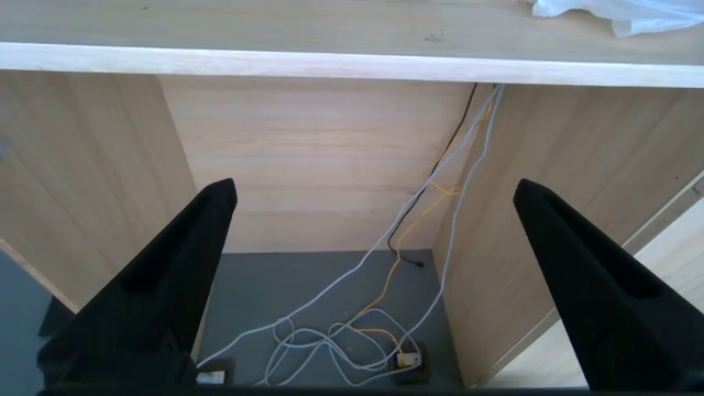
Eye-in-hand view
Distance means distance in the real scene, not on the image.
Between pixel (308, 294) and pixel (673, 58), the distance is 105cm.
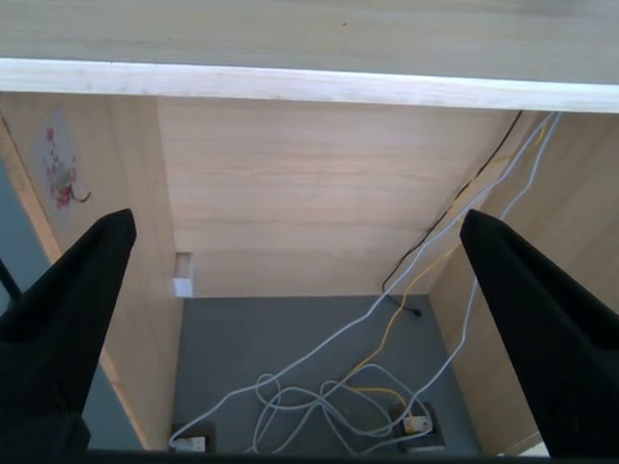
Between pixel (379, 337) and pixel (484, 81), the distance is 107cm.
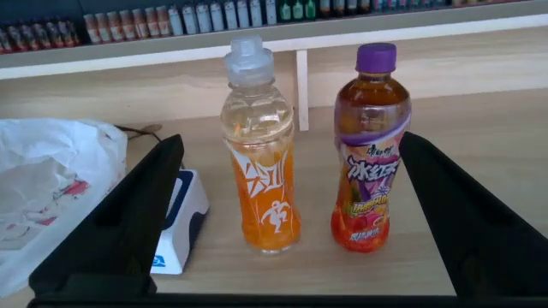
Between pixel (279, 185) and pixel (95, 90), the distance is 56cm.
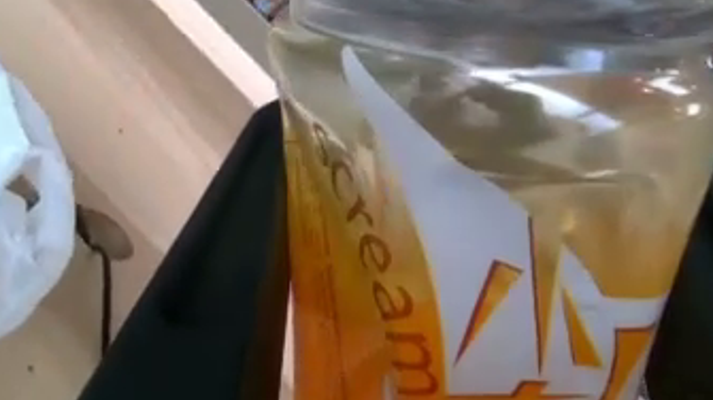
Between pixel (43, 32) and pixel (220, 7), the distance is 18cm.
